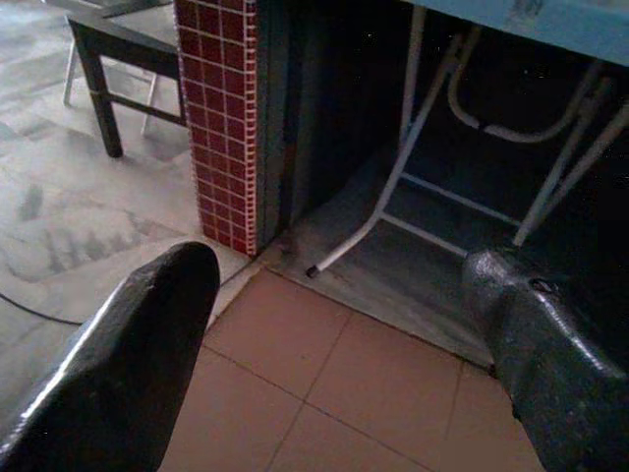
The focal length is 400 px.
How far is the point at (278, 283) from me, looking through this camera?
0.970 meters

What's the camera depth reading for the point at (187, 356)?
0.081 meters

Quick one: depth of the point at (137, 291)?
0.070 meters

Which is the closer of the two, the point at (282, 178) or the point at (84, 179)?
The point at (282, 178)

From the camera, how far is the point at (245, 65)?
0.680 meters

